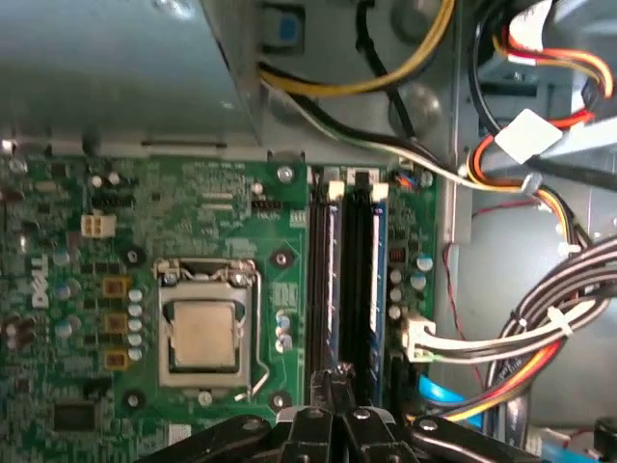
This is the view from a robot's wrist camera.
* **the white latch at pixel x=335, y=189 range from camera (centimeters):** 18
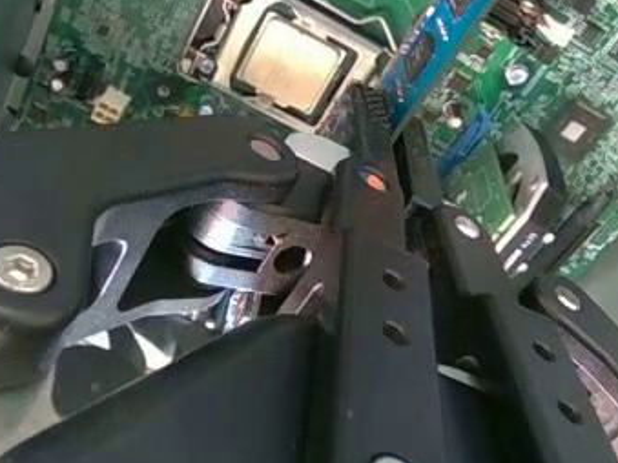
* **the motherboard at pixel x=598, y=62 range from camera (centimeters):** 26
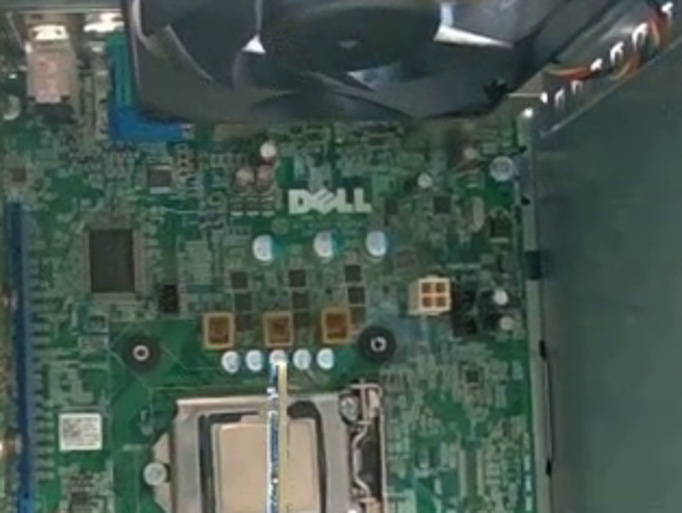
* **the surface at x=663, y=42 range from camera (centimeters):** 23
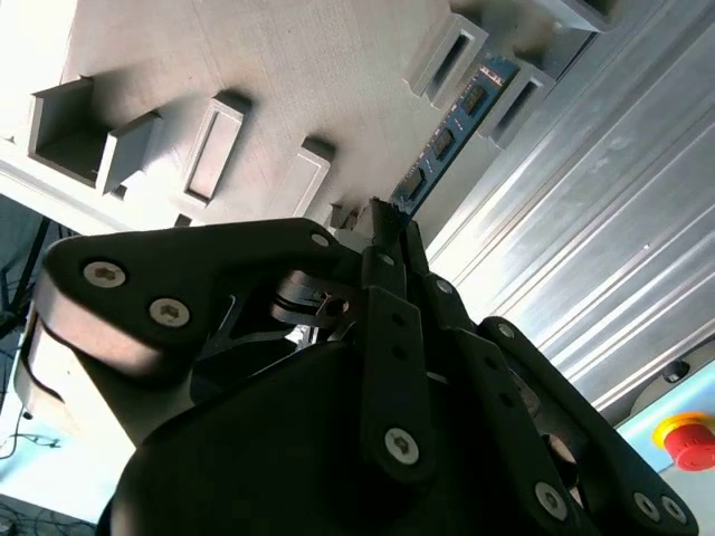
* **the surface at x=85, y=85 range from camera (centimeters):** 21
